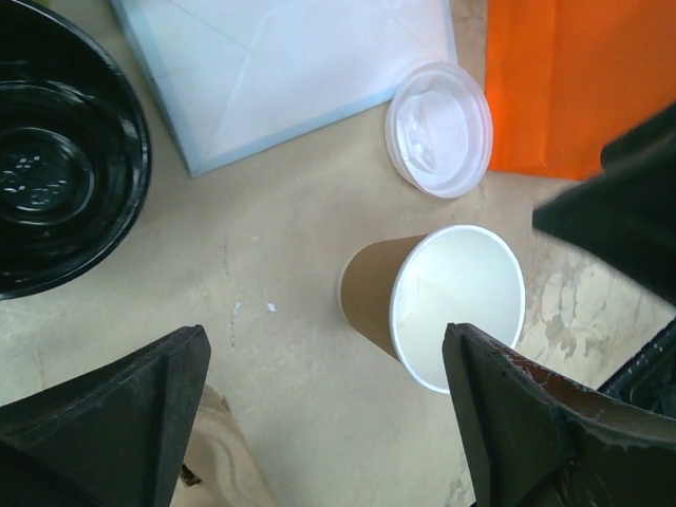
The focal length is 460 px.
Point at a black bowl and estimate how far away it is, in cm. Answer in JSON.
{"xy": [25, 163], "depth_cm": 20.6}
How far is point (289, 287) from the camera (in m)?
0.288
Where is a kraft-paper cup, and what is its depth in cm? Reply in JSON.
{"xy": [424, 282], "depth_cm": 32.3}
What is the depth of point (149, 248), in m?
0.249
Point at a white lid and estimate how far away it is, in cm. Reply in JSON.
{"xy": [438, 126], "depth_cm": 32.9}
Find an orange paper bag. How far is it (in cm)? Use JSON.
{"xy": [595, 60], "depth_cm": 27.9}
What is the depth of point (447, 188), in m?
0.331
